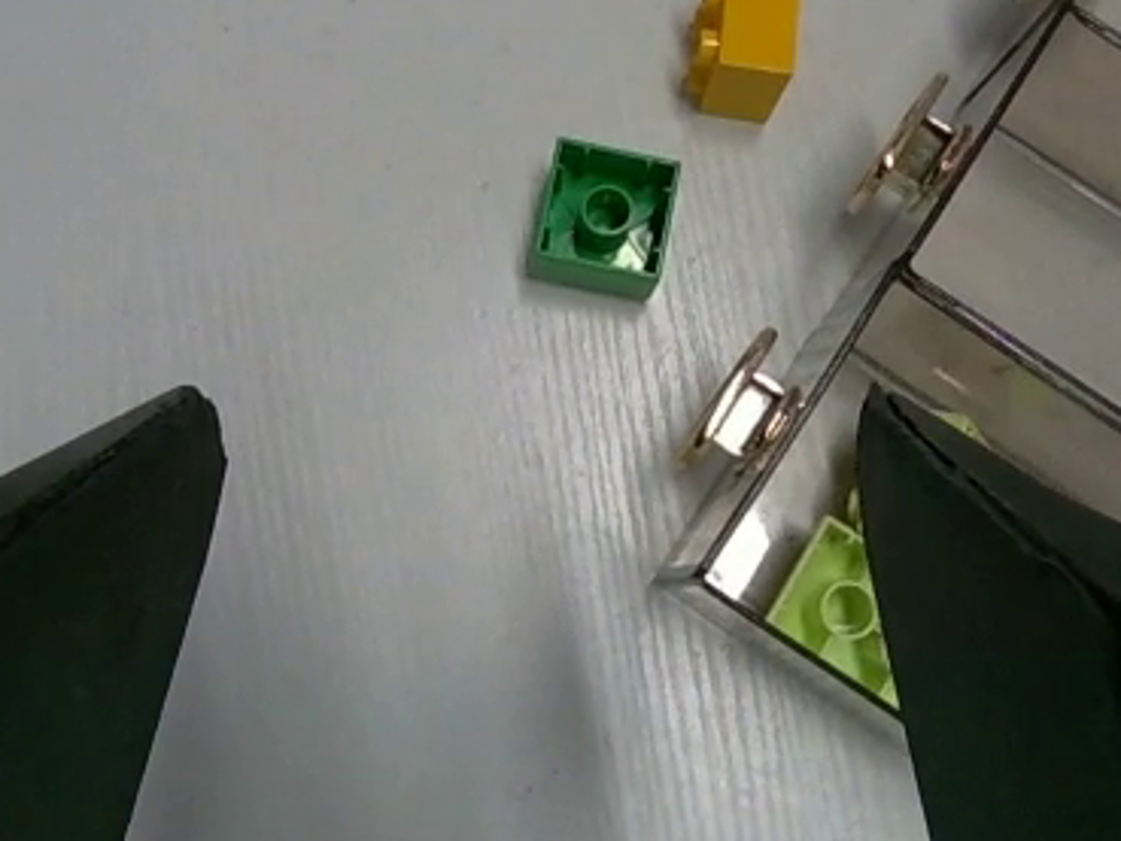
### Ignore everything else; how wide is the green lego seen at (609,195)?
1.3 in

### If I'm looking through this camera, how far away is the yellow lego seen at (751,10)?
11.9 in

